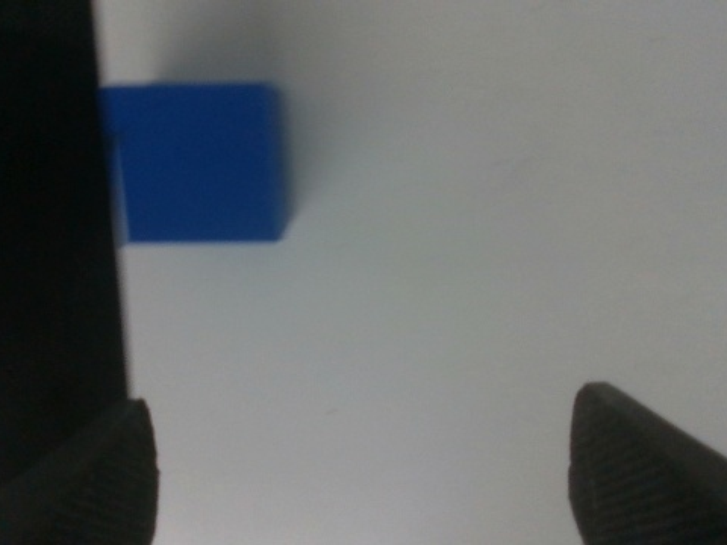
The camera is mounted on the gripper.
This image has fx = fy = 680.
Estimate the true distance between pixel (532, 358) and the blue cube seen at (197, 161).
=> Pixel (532, 358) and the blue cube seen at (197, 161) sit about 0.155 m from each other.
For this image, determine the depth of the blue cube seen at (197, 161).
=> The z-distance from the camera to the blue cube seen at (197, 161) is 0.204 m.
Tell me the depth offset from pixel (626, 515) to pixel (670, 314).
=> Seen from the camera, pixel (670, 314) lies further off than pixel (626, 515) by about 0.174 m.
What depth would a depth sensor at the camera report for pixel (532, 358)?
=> Seen from the camera, pixel (532, 358) lies at a depth of 0.279 m.
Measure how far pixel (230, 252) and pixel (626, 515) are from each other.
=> From pixel (230, 252) to pixel (626, 515) it is 0.199 m.
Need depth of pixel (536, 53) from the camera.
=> Pixel (536, 53) is at a depth of 0.256 m.
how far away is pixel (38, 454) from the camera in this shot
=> The distance from the camera to pixel (38, 454) is 0.289 m.
